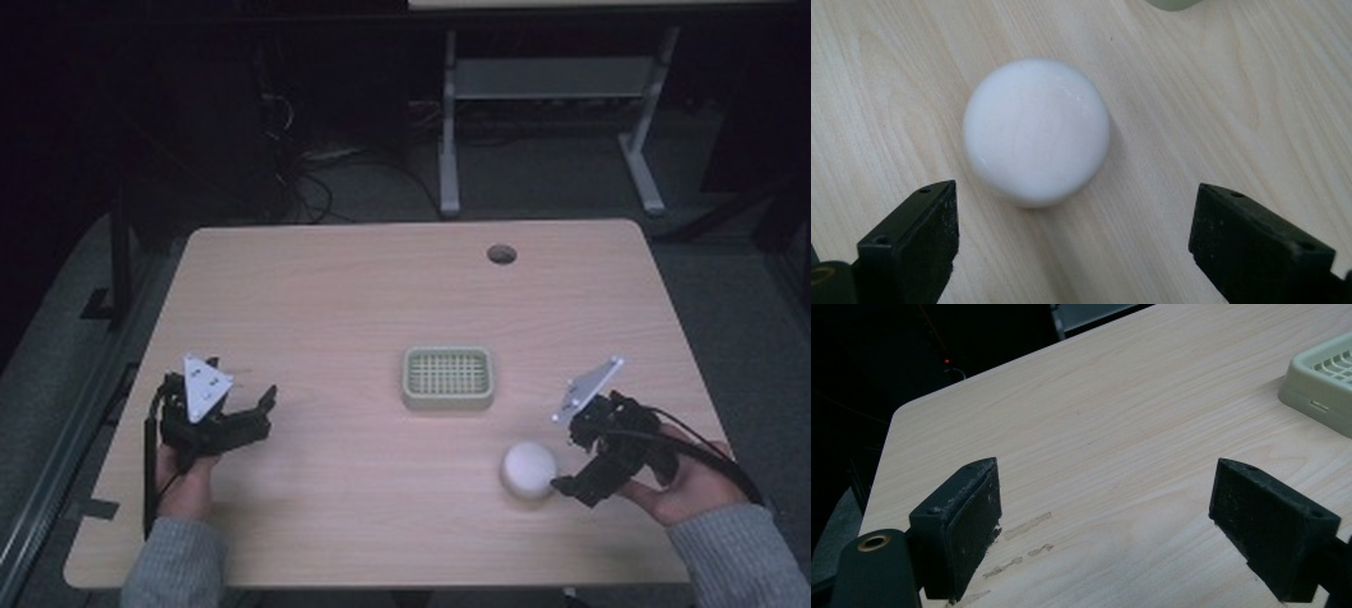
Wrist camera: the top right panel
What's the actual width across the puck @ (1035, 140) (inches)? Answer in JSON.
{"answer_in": 2.5}

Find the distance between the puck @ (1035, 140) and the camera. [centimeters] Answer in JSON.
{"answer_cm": 13.3}

